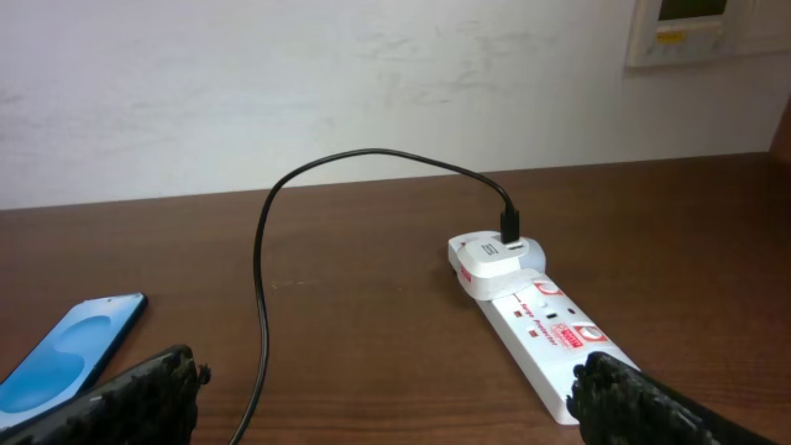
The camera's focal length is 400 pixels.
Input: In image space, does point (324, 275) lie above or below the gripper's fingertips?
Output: above
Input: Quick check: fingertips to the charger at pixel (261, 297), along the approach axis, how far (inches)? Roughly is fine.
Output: 10
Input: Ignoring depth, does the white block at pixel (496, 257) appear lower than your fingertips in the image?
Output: no
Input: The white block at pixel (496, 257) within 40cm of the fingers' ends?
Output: yes
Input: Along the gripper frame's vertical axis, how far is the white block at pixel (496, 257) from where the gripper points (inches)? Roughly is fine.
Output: 3 down
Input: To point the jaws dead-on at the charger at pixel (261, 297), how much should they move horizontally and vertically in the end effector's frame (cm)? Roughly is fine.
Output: 13 to the left, 16 down
